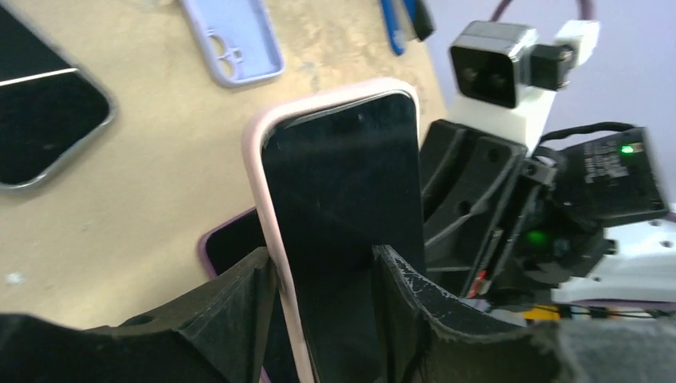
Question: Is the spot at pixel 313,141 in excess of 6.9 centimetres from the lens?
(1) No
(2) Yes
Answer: 2

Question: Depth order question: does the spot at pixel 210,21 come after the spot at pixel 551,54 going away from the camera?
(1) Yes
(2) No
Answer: 1

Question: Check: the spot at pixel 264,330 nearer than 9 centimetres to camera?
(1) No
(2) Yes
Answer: 1

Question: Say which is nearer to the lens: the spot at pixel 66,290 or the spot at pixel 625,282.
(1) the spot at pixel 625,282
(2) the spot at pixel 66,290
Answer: 2

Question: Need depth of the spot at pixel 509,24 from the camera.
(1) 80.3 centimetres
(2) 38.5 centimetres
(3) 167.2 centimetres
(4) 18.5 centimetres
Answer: 4

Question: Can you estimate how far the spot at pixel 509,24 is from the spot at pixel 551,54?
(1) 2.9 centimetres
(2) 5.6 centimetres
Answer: 1

